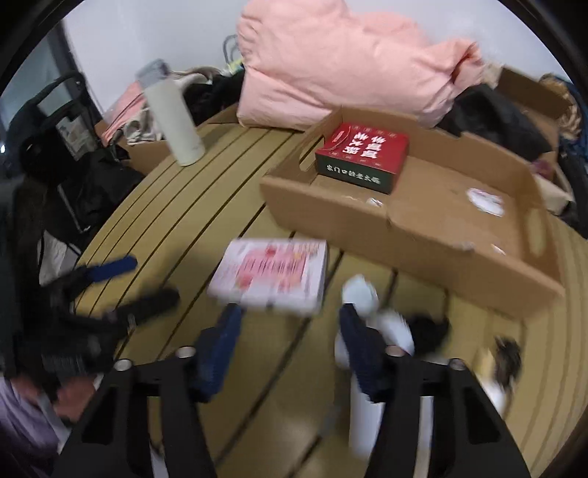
[request] Does the camera see the red box located at column 362, row 156 at a greater distance than the cardboard tray located at column 441, row 235? Reply YES or NO.
[reply] YES
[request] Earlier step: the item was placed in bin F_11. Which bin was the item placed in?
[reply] Bin F_11
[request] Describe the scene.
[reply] A black gripper reaches over a slatted, wood-look table holding an open brown box, a flat pale package and a cluster of small items. A red and black box sits inside the brown one. Behind the table are a pink cushion-like bundle and assorted clutter.
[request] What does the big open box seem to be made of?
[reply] Brown cardboard
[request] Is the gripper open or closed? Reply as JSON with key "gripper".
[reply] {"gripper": "open"}
